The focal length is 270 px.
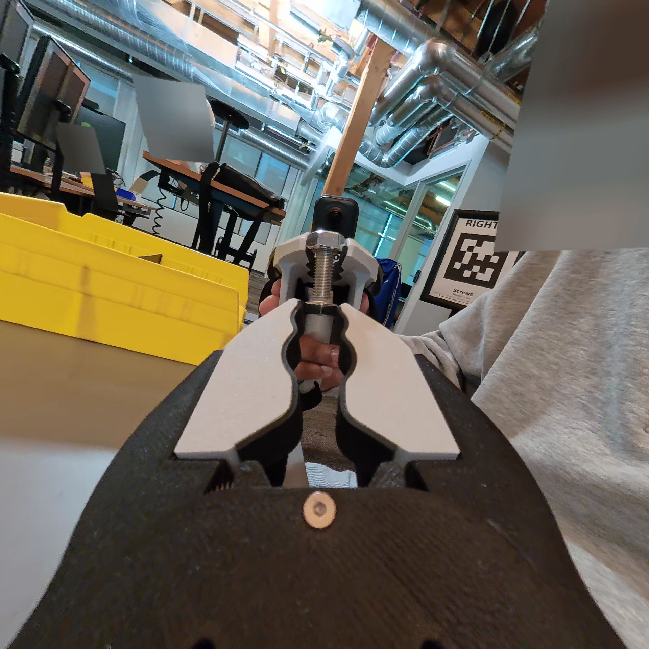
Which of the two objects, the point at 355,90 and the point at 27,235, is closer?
the point at 27,235

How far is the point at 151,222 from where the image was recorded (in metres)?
4.770

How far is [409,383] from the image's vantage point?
0.266 ft

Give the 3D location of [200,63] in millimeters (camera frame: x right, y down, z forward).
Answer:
(-1727, -3645, 3796)

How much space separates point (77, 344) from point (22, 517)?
0.188 meters

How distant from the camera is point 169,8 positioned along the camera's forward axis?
131.26 inches

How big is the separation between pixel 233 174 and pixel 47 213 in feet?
4.351

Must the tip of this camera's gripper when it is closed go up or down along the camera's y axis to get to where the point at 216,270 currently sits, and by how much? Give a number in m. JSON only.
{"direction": "up", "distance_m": 0.083}

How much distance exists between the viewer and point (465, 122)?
2378 mm

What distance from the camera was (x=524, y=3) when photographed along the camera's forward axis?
2185mm

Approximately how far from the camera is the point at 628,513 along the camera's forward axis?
6.20 inches

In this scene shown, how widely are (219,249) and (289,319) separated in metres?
2.693

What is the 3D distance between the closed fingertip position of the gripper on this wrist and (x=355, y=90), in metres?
4.437

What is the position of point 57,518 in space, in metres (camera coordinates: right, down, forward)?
(-0.132, 0.096, 0.134)

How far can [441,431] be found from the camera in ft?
0.223

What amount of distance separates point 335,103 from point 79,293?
4246 mm

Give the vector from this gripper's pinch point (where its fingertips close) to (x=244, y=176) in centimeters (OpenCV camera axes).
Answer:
(-44.7, -82.2, 138.3)

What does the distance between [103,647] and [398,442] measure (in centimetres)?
5.7

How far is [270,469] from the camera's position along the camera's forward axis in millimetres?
208

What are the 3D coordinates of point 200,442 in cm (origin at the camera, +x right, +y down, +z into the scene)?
(-3.0, 2.8, 6.6)

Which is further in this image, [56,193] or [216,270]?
[56,193]

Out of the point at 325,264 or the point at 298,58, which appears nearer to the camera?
the point at 325,264

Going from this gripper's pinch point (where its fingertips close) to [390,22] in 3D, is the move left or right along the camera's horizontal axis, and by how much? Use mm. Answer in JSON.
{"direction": "right", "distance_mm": 495}

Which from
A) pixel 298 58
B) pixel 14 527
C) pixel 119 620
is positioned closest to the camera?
pixel 119 620

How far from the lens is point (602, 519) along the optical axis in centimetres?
16.8

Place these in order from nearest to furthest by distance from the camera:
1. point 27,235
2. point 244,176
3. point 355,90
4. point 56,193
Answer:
point 27,235, point 56,193, point 244,176, point 355,90

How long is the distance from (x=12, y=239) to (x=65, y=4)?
6091mm
